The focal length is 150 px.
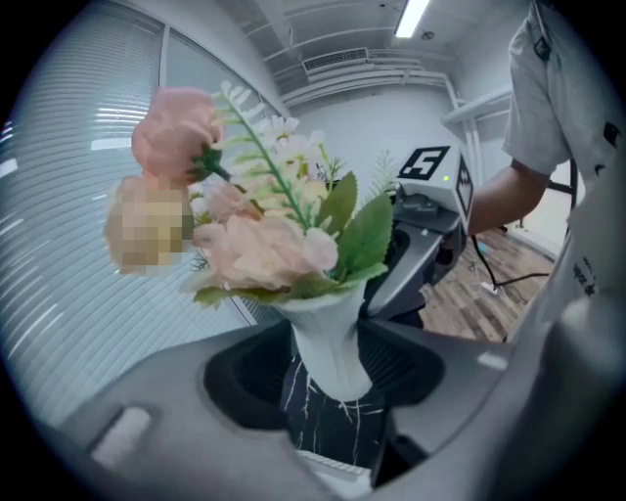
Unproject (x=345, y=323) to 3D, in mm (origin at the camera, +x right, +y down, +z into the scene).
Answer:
(15, 45, 83)

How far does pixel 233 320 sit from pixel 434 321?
1.670 m

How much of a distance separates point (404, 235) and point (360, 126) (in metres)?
2.858

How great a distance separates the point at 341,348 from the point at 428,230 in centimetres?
13.1

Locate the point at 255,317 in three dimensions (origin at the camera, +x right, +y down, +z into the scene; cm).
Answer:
(-31.3, 33.0, 63.7)

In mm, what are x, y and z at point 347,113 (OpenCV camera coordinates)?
(453, -2298, 1961)

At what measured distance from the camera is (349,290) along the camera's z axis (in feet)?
0.237

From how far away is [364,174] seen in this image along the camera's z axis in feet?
7.332

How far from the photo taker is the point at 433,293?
138.4 cm

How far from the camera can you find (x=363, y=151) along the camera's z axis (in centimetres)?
213.5

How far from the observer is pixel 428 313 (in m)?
1.238

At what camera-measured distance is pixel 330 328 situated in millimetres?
80

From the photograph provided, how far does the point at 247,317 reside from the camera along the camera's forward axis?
0.582m

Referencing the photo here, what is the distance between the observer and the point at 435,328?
1104 mm

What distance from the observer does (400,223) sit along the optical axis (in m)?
0.145

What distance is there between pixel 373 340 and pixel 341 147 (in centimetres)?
268.6

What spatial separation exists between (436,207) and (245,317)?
28.39 inches
